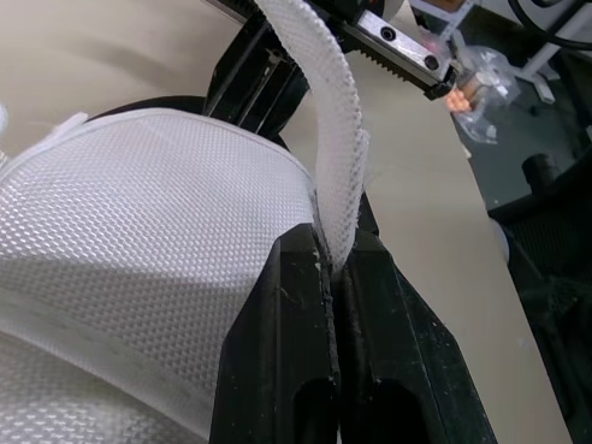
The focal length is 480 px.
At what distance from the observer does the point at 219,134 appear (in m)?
0.138

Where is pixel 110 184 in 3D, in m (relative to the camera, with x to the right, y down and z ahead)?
(-0.041, -0.008, 0.102)

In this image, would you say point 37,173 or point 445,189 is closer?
point 37,173

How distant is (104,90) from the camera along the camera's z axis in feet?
0.621

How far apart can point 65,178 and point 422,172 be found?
19.1cm

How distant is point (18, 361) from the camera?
0.245 feet

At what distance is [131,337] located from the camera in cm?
7.9

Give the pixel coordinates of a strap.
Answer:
[307,58]

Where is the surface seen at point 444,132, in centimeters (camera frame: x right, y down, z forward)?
(8.7, -5.2, 27.9)

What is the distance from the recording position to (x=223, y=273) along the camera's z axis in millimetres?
96

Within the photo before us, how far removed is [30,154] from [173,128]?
0.040 m

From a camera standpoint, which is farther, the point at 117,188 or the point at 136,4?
the point at 136,4

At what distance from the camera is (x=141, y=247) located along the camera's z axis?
91 mm

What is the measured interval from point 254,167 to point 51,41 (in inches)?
4.95

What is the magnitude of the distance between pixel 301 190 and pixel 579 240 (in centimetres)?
53.6

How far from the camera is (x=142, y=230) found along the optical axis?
0.310ft

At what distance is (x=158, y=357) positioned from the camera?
7.9cm

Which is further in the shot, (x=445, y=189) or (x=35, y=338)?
(x=445, y=189)
